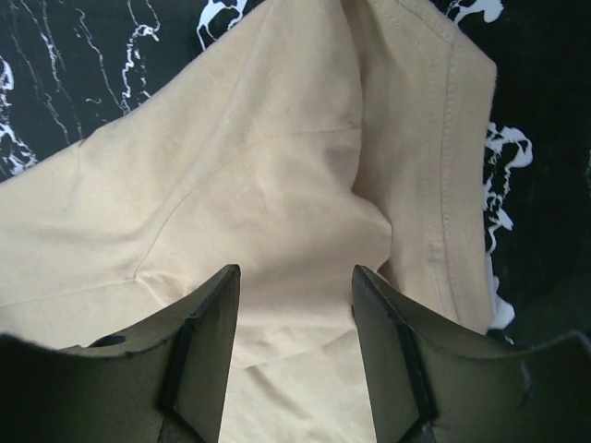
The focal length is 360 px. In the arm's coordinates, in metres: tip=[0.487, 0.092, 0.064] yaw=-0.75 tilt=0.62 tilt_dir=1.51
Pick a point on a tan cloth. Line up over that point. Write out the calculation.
Tan cloth: at (320, 99)
Going straight down, the gripper lands at: (332, 231)
Error right in the picture ≈ -0.004 m
Error up in the picture ≈ 0.066 m
Picture right, in the arm's axes = (cos(yaw), sin(yaw)) = (cos(-0.75), sin(-0.75)) = (0.732, -0.682)
Picture up, in the arm's axes = (-sin(yaw), cos(yaw)) = (0.682, 0.732)
Move = error right × picture right + error up × picture up = -0.004 × (0.732, -0.682) + 0.066 × (0.682, 0.732) = (0.042, 0.051) m
New position = tip + move = (0.487, 0.092) + (0.042, 0.051) = (0.529, 0.143) m
Distance to move = √(0.042² + 0.051²) = 0.066 m
Lined up to begin with (within 0.02 m)? 0.066 ≥ 0.02, so no
